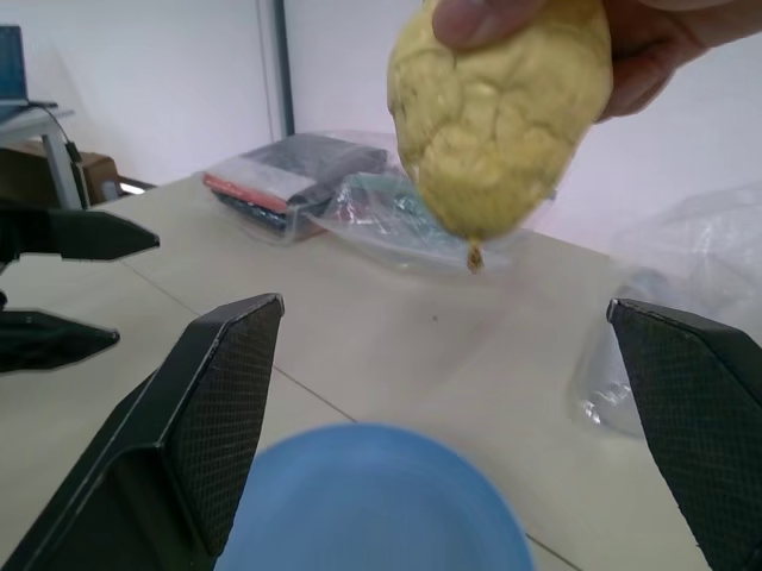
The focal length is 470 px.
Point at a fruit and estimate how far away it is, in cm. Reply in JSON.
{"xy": [501, 112], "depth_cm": 11.9}
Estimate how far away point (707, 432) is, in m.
0.071
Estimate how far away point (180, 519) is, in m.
0.062
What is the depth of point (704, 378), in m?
0.072
